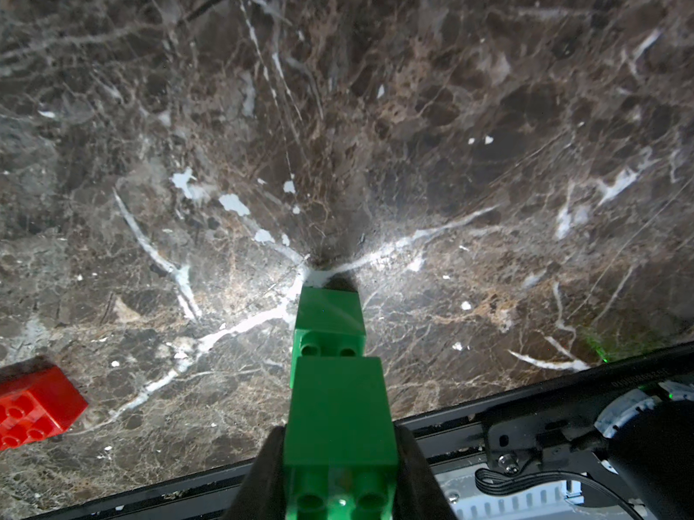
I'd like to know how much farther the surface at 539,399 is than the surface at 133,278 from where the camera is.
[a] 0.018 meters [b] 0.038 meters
b
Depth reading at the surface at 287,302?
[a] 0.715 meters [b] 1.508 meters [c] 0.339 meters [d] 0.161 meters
d
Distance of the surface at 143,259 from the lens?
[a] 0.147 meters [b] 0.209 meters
a
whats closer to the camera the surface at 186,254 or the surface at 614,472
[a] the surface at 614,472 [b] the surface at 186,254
b
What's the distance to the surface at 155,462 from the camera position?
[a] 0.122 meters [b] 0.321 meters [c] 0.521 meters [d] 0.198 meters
d
